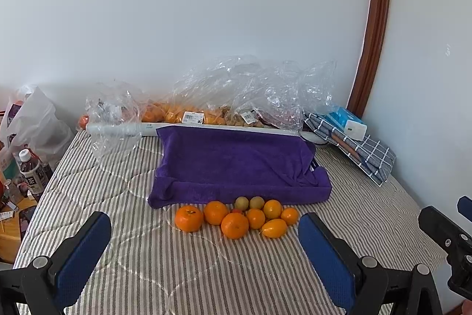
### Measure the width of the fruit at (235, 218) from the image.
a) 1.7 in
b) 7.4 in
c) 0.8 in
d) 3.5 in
a)

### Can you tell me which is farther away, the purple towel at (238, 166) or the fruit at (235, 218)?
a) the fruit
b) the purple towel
b)

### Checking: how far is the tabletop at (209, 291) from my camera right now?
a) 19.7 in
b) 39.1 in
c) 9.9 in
c)

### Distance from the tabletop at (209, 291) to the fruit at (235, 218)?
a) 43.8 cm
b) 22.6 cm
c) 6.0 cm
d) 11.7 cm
d)

